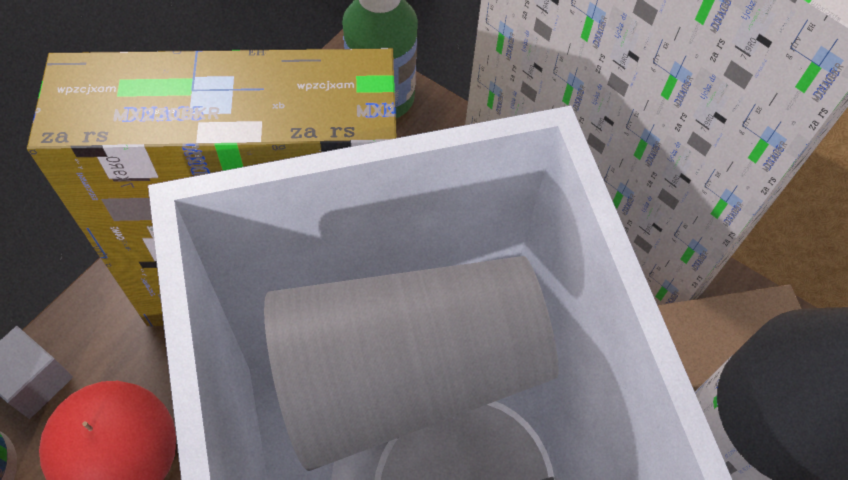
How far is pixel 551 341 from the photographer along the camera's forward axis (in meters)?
0.331

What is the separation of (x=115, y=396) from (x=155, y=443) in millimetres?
36

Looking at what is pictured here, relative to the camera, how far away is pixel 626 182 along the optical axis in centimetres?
48.6

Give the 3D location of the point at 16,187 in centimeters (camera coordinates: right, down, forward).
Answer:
(-85.1, -11.0, 169.3)

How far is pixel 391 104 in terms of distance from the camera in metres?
0.397

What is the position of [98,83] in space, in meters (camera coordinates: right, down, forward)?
(-0.159, -0.077, 0.397)

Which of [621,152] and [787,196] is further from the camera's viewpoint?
[787,196]

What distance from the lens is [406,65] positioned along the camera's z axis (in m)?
0.610

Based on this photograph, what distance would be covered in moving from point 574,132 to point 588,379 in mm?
128

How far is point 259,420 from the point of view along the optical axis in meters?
0.531

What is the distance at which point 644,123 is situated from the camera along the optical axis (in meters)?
0.441

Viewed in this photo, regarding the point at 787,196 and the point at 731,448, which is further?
the point at 787,196

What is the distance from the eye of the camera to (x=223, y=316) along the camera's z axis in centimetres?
45.7

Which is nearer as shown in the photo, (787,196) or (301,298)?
(301,298)

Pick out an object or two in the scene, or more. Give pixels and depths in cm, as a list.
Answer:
- cup [403,352]: 32.1 cm
- block [28,373]: 50.7 cm

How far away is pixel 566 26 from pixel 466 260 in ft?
0.479

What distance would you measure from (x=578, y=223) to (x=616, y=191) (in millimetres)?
125

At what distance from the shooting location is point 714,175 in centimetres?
42.6
